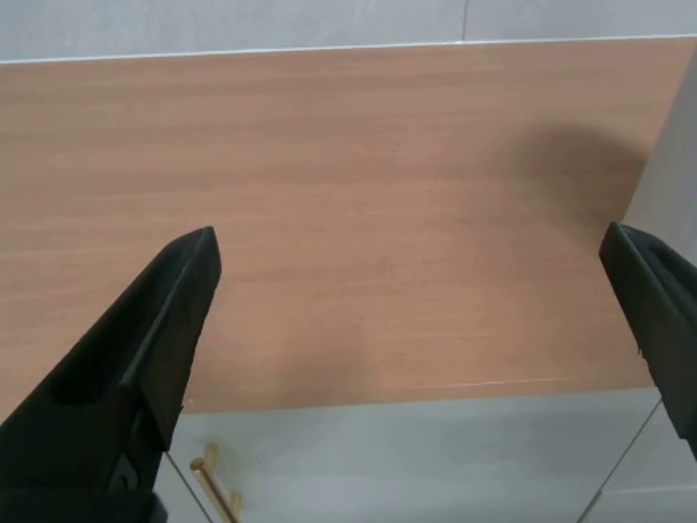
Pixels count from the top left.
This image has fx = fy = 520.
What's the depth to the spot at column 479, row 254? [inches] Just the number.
16.2
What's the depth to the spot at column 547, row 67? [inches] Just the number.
26.1
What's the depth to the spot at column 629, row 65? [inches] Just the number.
26.2
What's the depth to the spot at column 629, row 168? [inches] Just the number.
19.4
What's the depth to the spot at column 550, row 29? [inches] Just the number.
28.7
